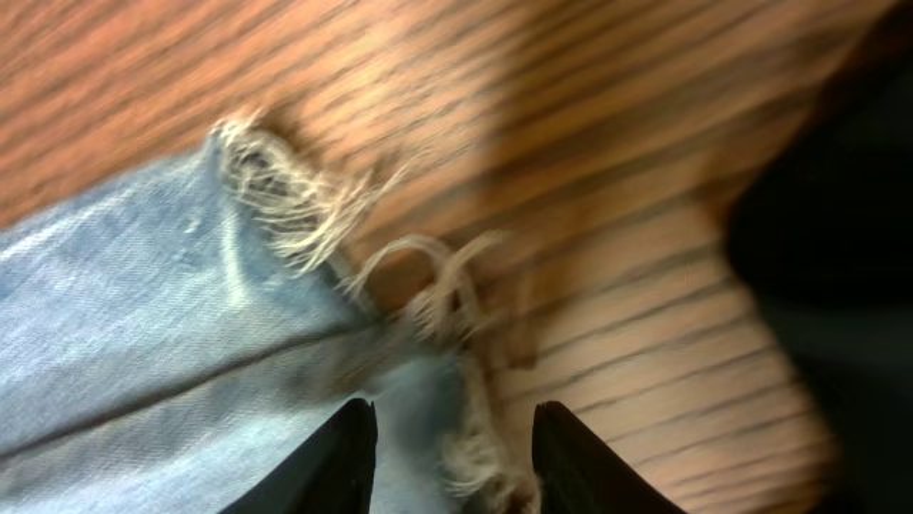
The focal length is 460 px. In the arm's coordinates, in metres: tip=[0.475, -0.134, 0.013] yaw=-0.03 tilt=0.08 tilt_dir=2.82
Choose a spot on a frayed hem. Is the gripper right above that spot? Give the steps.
Frayed hem: pixel (427, 291)
Spot straight below the gripper: (456, 384)
Offset right in the image ≈ -0.007 m
Offset up in the image ≈ 0.023 m
Image right, in the arm's axes = (cos(yaw), sin(yaw)) = (cos(-0.03), sin(-0.03)) = (1.000, -0.030)
Image up, in the arm's axes = (-sin(yaw), cos(yaw)) = (0.030, 1.000)
Move = offset right · image right + offset up · image up = -0.007 · (1.000, -0.030) + 0.023 · (0.030, 1.000) = (-0.006, 0.023) m
Target = tip + move = (0.475, -0.134) + (-0.006, 0.023) = (0.469, -0.111) m
Distance to move = √((-0.006)² + 0.023²) = 0.024 m
Lined up (within 0.02 m)? 0.024 ≥ 0.02, so no
